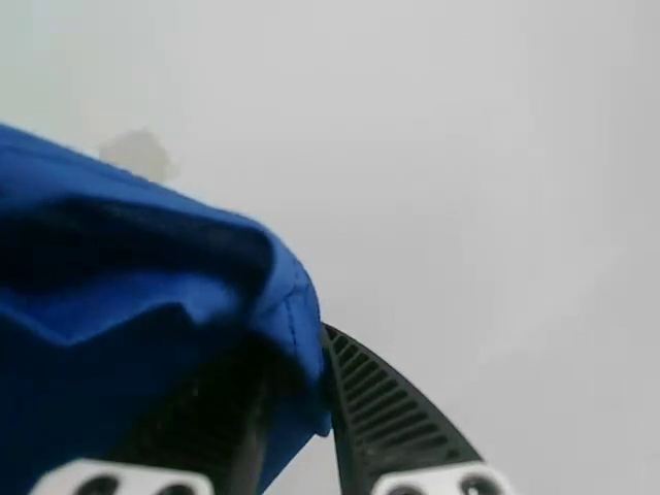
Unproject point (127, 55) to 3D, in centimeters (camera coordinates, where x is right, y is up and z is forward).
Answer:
(-16.3, 14.8, 35.8)

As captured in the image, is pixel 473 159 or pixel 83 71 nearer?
pixel 83 71

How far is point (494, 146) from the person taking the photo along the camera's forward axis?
43.7 centimetres

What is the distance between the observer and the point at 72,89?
0.36 meters

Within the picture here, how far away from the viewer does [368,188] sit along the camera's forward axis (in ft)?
1.33

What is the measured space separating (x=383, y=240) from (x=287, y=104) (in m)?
0.14

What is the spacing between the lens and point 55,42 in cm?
36.0

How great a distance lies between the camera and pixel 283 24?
37.6cm

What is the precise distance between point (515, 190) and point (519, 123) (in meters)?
0.06

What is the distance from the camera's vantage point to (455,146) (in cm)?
42.5

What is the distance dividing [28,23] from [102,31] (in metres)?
0.06

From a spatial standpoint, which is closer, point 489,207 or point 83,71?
point 83,71

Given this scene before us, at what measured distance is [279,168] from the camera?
38.5 centimetres

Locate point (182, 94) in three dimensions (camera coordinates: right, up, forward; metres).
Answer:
(-0.123, 0.120, 0.364)

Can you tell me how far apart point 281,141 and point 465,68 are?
7.24 inches

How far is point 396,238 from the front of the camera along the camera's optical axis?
1.353 ft

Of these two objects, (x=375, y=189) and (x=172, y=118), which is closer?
(x=172, y=118)

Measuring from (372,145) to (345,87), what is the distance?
5.4 cm

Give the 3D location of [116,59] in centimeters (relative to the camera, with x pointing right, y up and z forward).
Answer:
(-17.1, 14.5, 35.7)

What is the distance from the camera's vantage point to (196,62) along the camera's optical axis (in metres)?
0.36

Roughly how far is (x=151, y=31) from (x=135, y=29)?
12mm
